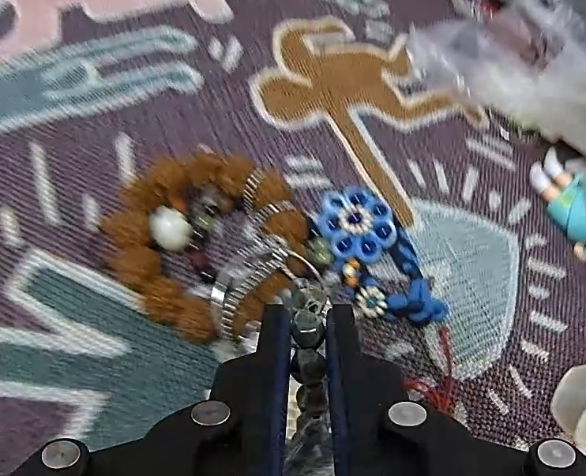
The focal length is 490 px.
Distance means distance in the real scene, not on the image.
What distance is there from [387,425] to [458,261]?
0.631 ft

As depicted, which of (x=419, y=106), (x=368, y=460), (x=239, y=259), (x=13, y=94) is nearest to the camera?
(x=368, y=460)

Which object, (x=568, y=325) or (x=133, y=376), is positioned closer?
(x=133, y=376)

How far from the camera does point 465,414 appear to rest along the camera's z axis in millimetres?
208

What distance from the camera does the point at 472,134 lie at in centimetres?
32.2

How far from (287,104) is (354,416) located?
236 mm

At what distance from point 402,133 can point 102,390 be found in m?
0.232

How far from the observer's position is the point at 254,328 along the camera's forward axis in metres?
0.190

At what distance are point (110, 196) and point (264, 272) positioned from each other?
0.290ft

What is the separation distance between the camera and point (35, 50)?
266 millimetres

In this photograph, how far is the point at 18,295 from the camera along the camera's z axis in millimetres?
189

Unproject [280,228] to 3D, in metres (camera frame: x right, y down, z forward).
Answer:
(-0.005, -0.004, 0.216)

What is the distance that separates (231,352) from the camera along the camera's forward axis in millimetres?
202

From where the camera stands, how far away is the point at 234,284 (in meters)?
0.197

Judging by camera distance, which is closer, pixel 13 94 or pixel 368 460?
pixel 368 460

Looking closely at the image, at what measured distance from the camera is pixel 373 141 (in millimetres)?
292

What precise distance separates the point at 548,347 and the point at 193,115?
0.239m

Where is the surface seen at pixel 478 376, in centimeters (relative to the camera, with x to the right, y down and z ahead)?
(9.1, 7.0, 22.2)

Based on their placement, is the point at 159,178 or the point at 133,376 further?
the point at 159,178

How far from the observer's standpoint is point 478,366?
0.225m

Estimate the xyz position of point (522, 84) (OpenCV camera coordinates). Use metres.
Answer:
(0.158, -0.103, 0.295)

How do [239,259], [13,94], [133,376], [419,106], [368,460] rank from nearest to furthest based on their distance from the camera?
1. [368,460]
2. [133,376]
3. [239,259]
4. [13,94]
5. [419,106]

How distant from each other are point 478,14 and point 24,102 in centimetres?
41.9
